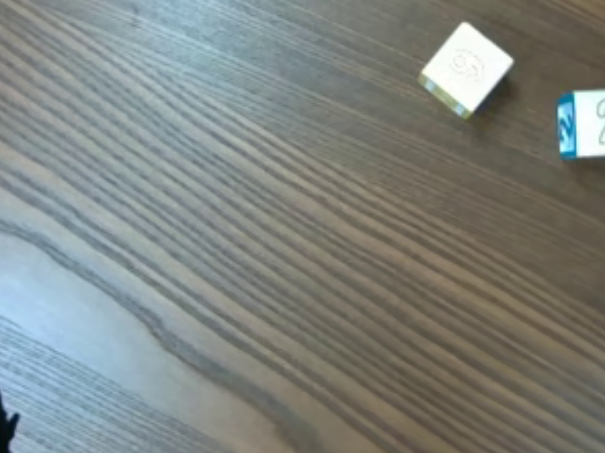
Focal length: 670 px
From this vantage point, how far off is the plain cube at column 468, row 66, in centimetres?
29.6 centimetres
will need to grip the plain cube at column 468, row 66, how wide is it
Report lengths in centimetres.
2.9 centimetres
